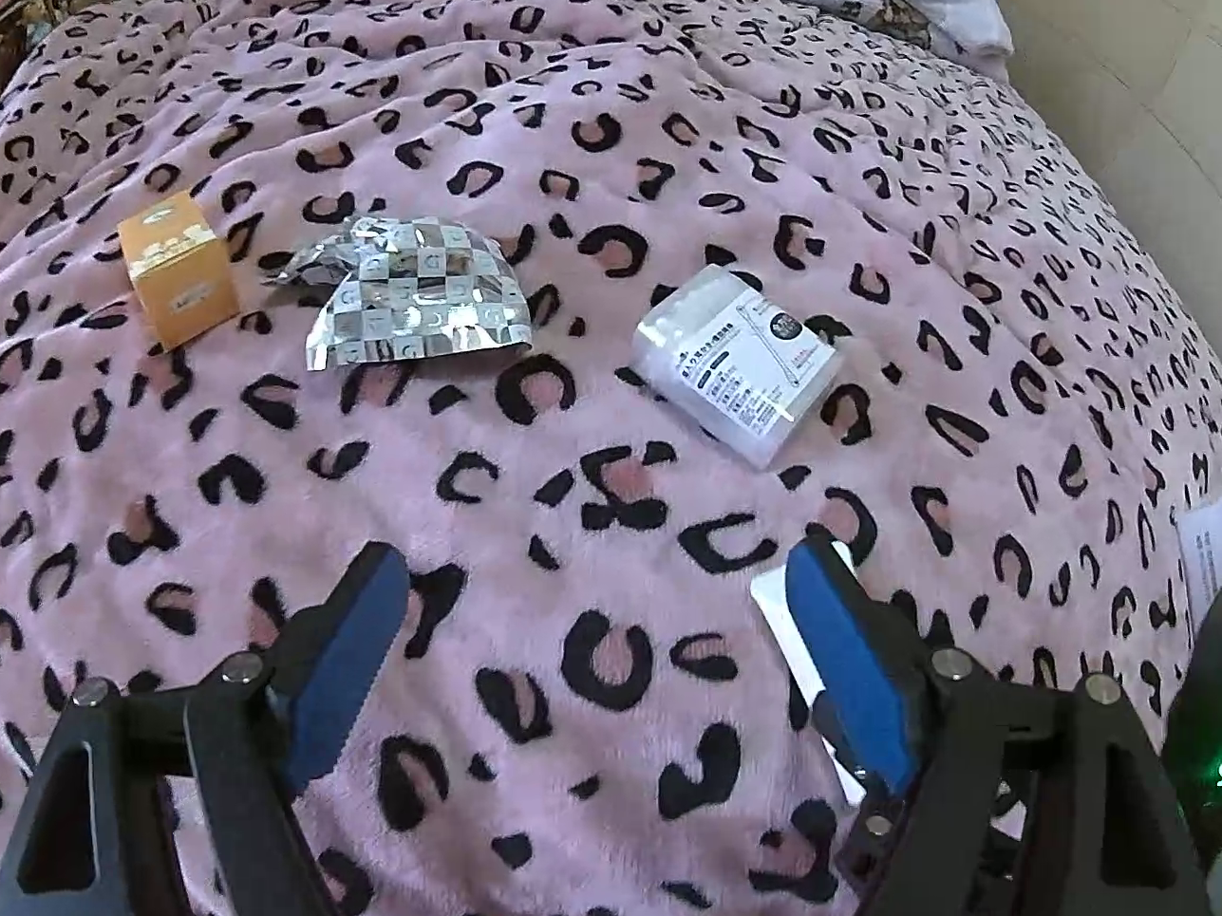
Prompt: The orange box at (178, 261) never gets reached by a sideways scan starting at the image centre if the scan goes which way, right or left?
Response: right

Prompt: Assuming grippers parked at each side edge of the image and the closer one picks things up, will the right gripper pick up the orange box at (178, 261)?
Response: no

